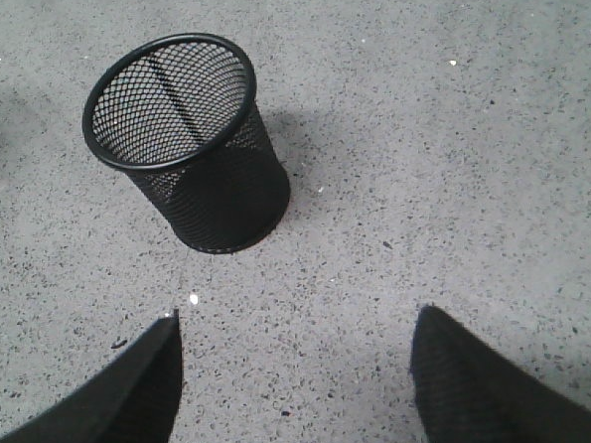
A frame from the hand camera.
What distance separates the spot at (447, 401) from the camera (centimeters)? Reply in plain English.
The photo places the spot at (447, 401) at a depth of 9.4 centimeters.
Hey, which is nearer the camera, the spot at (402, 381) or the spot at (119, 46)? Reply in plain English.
Between the spot at (402, 381) and the spot at (119, 46), the lens is nearest to the spot at (402, 381).
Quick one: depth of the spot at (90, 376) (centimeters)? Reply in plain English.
The distance from the camera to the spot at (90, 376) is 27.6 centimeters.
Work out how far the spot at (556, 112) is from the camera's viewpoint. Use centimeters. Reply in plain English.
From the viewpoint of this photo, the spot at (556, 112) is 29.9 centimeters away.
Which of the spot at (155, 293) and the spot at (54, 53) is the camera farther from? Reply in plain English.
Between the spot at (155, 293) and the spot at (54, 53), the greater distance from the camera belongs to the spot at (54, 53).
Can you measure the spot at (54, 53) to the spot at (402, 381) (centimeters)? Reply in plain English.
The spot at (402, 381) lies at a distance from the spot at (54, 53) of about 40.9 centimeters.
